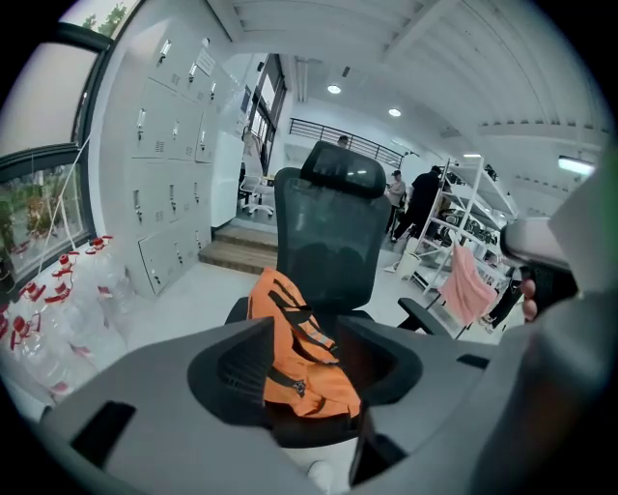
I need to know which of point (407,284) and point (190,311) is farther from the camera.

point (407,284)

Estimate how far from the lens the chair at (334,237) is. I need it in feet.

~1.9 feet

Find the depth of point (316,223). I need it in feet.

~1.8 feet

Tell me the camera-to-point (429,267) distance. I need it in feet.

~7.1 feet

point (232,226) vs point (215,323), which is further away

point (232,226)

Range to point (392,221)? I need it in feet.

~10.6 feet

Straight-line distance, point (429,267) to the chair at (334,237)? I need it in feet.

~8.6 feet

